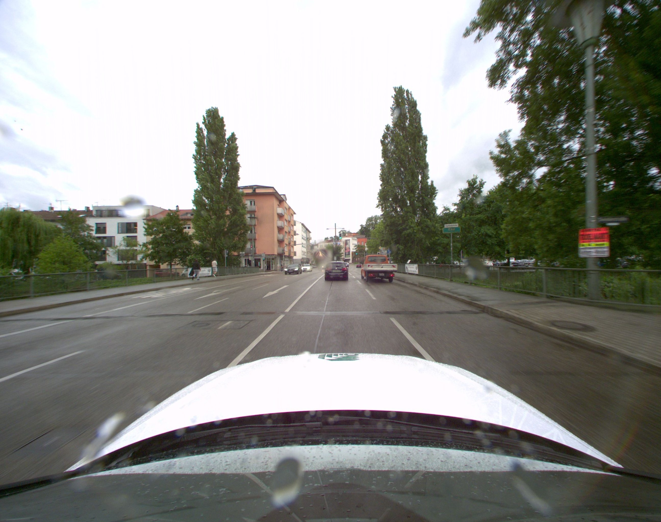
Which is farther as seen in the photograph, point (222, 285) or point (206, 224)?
point (206, 224)

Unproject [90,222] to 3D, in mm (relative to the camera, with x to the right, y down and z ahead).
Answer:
(-51355, -7670, 51915)

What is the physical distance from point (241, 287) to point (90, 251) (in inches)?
1790

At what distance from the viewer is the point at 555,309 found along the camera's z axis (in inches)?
251

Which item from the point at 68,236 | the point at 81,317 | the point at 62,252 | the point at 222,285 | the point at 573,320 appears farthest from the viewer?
the point at 68,236

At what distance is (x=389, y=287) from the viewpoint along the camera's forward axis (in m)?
12.8

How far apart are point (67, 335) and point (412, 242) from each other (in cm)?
3902

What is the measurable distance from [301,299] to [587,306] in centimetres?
836

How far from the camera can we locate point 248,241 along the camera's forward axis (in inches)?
2030

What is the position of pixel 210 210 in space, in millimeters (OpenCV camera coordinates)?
(-19402, -7447, 38447)

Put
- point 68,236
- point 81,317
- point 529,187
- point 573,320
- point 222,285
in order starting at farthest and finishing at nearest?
1. point 68,236
2. point 222,285
3. point 529,187
4. point 81,317
5. point 573,320

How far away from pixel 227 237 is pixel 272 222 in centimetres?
1346

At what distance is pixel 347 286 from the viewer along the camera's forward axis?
44.1ft

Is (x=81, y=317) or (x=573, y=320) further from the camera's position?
(x=81, y=317)

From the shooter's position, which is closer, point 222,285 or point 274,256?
point 222,285

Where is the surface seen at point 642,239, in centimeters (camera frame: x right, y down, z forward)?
(1247, -82, 1003)

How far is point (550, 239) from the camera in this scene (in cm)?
984

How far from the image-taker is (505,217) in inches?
456

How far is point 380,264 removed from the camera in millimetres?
15855

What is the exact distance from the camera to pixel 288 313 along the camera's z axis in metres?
7.05

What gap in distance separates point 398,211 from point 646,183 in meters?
29.6

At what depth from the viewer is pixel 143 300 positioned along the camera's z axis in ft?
32.9

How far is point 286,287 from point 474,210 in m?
36.9
